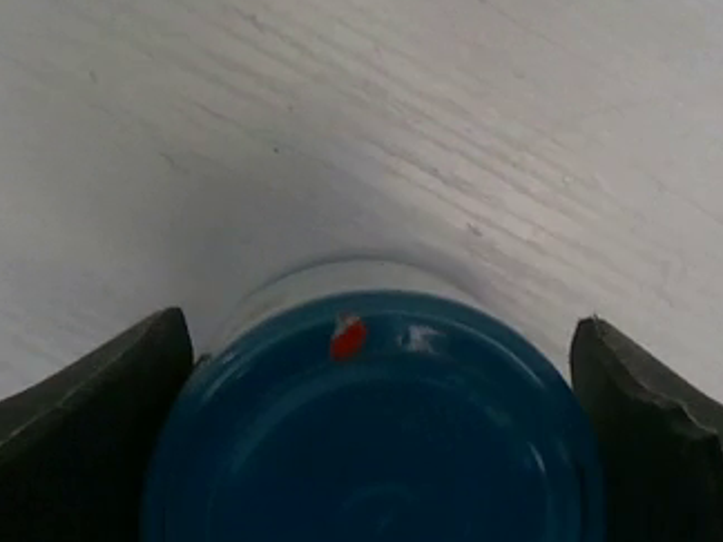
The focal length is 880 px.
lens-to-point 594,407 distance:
125 millimetres
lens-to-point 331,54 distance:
179 millimetres
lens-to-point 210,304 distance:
184 millimetres
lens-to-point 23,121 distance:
176 millimetres
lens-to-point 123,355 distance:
124 millimetres
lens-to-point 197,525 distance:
115 millimetres
